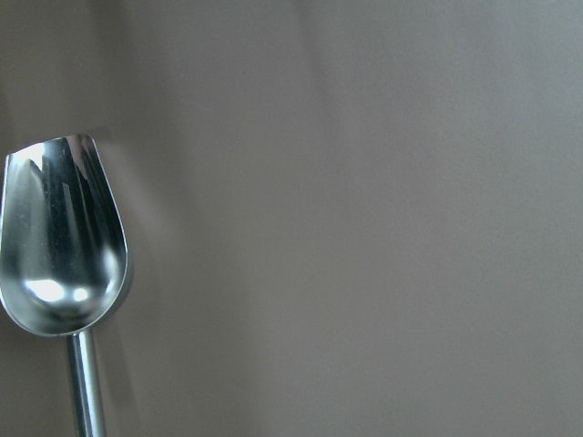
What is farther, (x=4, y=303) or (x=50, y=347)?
(x=50, y=347)

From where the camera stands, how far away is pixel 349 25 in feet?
1.036

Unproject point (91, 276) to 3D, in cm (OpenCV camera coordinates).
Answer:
(-14.9, 4.4, 31.1)

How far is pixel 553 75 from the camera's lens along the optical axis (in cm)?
31.0

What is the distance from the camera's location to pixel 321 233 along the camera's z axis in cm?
32.4

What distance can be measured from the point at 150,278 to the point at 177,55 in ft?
0.570

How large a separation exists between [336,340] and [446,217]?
0.127 meters

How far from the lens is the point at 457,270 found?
32.0 centimetres

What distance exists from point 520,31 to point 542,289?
19.3 centimetres

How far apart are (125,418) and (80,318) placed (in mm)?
100

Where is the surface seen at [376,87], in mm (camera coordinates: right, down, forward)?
(63, -97, 317)

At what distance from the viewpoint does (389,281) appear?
12.72 inches

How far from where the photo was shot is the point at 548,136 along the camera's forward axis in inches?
12.29

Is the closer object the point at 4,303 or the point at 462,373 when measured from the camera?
the point at 4,303

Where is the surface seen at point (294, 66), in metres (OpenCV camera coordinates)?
(0.002, -0.114, 0.319)

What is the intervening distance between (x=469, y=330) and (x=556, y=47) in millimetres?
221

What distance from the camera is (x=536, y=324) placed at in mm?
319

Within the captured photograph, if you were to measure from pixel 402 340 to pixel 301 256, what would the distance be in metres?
0.101

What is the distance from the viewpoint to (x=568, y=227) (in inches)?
12.38

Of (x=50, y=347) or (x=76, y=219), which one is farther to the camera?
(x=50, y=347)

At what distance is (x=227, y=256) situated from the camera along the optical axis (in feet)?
1.078
